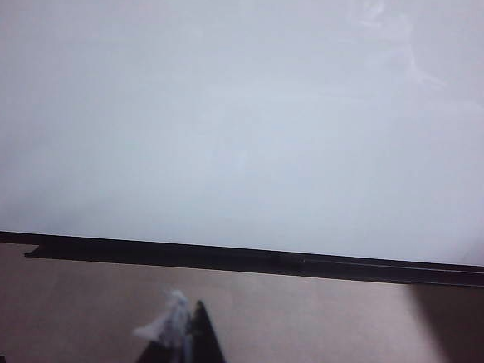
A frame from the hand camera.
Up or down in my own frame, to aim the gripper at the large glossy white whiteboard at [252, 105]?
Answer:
down
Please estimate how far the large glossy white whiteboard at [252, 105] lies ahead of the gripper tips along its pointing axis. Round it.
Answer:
~31 cm
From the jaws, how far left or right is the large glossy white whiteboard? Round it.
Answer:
right: 3 cm
